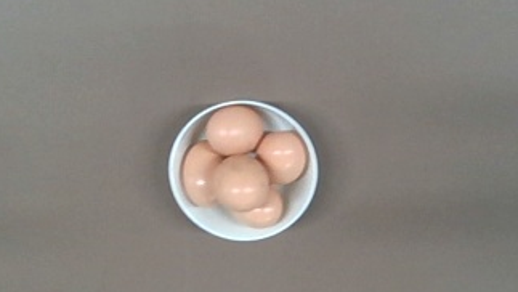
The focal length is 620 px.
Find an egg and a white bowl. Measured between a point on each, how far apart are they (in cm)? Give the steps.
Egg: pixel (234, 129), depth ≈ 48.4 cm
White bowl: pixel (217, 222), depth ≈ 52.1 cm
Difference in the image plane ≈ 7.6 cm
Depth difference = 52.1 − 48.4 = 3.7 cm
Straight-line distance = √(difference in the image plane² + depth difference²) = √(7.6² + 3.7²) = 8.5 cm
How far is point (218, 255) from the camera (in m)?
0.579
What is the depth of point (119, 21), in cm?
51.2
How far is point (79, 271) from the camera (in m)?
0.592
